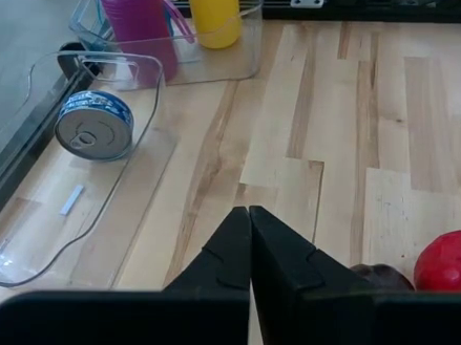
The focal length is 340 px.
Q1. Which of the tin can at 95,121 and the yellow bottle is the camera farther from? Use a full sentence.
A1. From the camera's viewpoint, the farther of the tin can at 95,121 and the yellow bottle is the yellow bottle.

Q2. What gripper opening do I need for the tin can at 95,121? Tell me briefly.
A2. The width of the tin can at 95,121 is 8.2 cm.

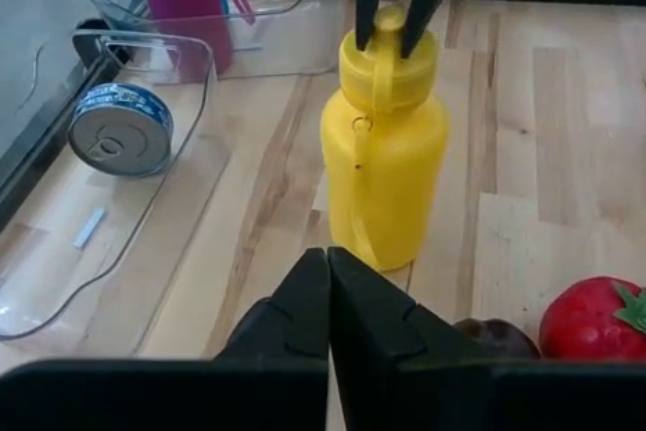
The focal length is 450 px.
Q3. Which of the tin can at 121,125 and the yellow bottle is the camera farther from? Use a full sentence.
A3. From the camera's viewpoint, the farther of the tin can at 121,125 and the yellow bottle is the tin can.

